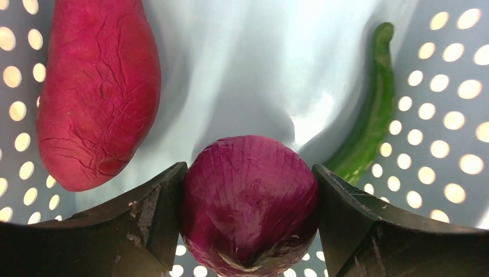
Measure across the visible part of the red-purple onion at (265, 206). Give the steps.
Real size ≈ 6.1 cm
Endpoints: (182, 206), (317, 206)
Size in the image = 317 - 182 = 135 px
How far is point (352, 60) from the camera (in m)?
0.153
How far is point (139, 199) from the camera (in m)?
0.089
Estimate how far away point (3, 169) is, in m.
0.105
